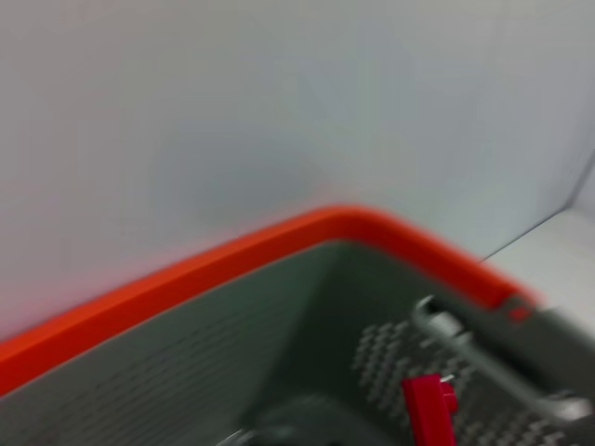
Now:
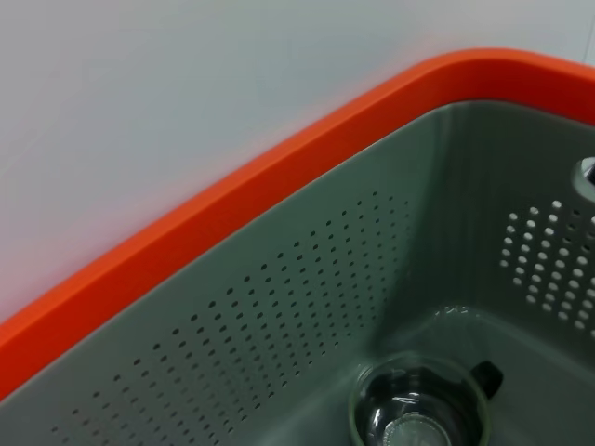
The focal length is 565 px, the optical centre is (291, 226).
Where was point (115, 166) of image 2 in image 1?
[95, 248]
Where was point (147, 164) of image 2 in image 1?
[117, 250]
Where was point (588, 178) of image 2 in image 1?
[421, 312]
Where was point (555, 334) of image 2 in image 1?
[385, 429]
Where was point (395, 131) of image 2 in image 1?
[296, 253]
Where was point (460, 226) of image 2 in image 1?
[328, 331]
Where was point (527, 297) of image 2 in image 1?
[368, 397]
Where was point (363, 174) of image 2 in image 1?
[268, 281]
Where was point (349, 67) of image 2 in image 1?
[273, 204]
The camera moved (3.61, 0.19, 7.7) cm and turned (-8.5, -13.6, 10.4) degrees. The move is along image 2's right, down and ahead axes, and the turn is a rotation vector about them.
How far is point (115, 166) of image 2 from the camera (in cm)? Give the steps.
Same point in image 1: (95, 248)
Lens distortion: small
Corrected for the turn = (95, 248) rotated by (8.5, 13.6, -10.4) degrees = (235, 187)
Disparity in x = 235 - 115 = 120 px
Pixels from centre = 235 - 291 = -56 px
Depth = (focal length × move right - pixels from centre × move ahead) / disparity = (565 × 3.61 - (-56) × 7.7) / 120 = (2039.65 - (-431.2)) / 120 = 2470.85 / 120 = 20.6 cm
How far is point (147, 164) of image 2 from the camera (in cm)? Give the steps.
Same point in image 1: (117, 250)
Lens distortion: small
Corrected for the turn = (117, 250) rotated by (8.5, 13.6, -10.4) degrees = (255, 185)
Disparity in x = 255 - 147 = 108 px
Pixels from centre = 255 - 291 = -36 px
Depth = (focal length × move right - pixels from centre × move ahead) / disparity = (565 × 3.61 - (-36) × 7.7) / 108 = (2039.65 - (-277.2)) / 108 = 2316.85 / 108 = 21.5 cm
